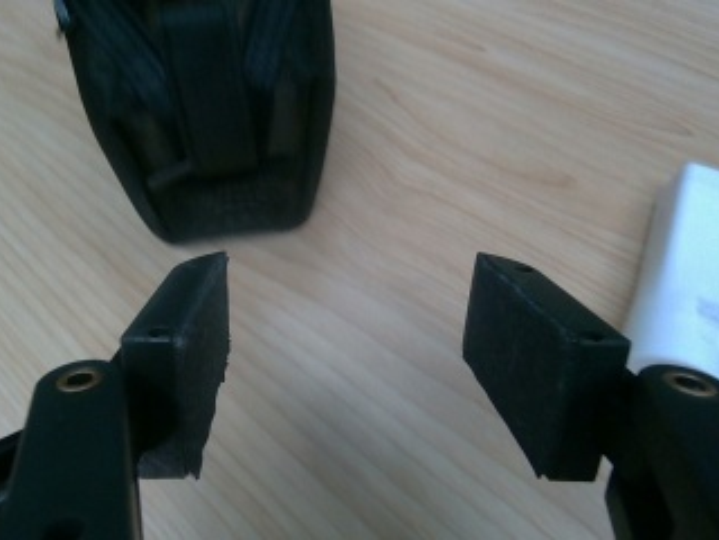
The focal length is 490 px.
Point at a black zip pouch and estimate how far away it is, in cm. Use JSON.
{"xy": [207, 73], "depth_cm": 12.7}
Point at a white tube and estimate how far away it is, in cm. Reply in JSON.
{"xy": [684, 304], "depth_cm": 13.2}
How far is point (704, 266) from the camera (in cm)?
14.0
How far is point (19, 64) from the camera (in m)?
0.244
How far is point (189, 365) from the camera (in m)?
0.074
